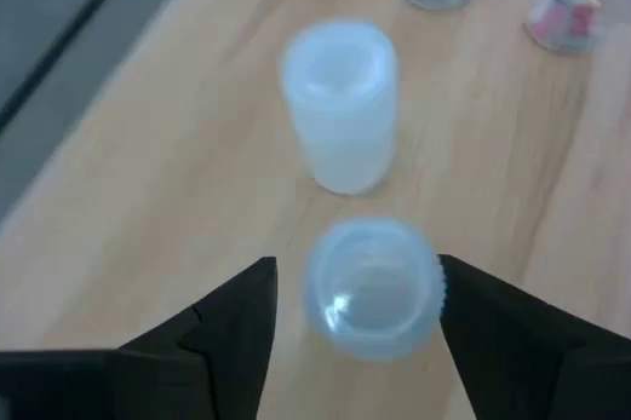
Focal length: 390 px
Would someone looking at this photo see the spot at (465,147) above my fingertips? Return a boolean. true
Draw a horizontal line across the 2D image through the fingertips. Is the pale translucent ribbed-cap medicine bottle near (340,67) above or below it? above
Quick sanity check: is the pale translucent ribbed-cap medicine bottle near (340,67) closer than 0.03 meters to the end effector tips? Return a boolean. false
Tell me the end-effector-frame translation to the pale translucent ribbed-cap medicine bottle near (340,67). left: 0.004 meters, up: 0.055 meters and forward: 0.015 meters
